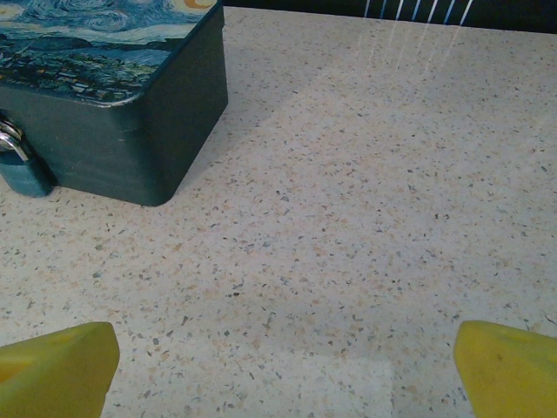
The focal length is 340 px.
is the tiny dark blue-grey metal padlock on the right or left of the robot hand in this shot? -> Left
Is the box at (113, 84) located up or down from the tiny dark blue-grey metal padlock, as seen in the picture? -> Up
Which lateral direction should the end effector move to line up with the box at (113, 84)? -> Left
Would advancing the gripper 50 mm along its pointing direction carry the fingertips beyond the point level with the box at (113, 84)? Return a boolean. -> False
